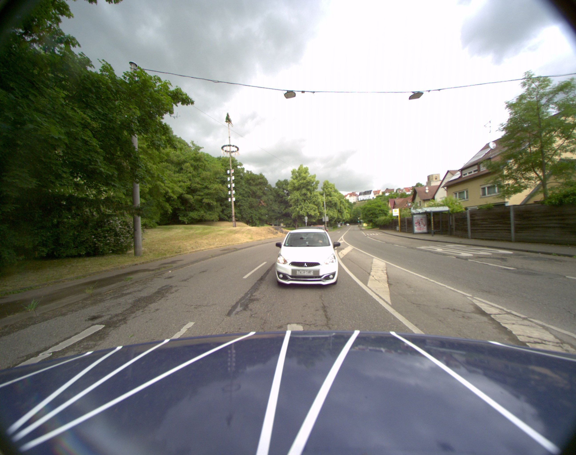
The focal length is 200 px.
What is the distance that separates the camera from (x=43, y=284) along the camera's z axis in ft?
19.9

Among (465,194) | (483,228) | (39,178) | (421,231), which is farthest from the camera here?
(465,194)

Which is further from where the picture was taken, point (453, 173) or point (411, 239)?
point (453, 173)

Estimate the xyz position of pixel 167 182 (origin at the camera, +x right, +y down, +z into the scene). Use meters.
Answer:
(-13.24, -5.12, 21.94)

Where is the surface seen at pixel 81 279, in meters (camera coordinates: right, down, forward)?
(-6.87, 1.65, 6.71)

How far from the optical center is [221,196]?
44087 millimetres

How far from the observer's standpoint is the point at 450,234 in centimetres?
1842

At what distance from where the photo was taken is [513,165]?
11426mm

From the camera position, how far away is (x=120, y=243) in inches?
418

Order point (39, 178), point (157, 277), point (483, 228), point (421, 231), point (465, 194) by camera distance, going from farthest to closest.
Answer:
point (465, 194), point (421, 231), point (483, 228), point (157, 277), point (39, 178)

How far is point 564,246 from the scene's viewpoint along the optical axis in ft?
29.9

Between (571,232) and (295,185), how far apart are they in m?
39.3

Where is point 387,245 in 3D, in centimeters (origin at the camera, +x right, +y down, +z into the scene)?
(762, 122, 1570)

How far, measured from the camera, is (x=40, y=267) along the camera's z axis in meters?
8.14

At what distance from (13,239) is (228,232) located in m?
19.7

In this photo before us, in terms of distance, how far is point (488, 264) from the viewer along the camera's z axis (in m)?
7.76

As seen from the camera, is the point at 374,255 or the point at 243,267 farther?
the point at 374,255

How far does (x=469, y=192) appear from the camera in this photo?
26.6 meters

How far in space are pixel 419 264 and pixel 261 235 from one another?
19.6 metres

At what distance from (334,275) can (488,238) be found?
46.3 feet

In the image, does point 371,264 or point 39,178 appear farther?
point 371,264

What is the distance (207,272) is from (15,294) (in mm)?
4742

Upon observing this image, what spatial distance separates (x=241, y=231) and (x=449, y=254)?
2159cm
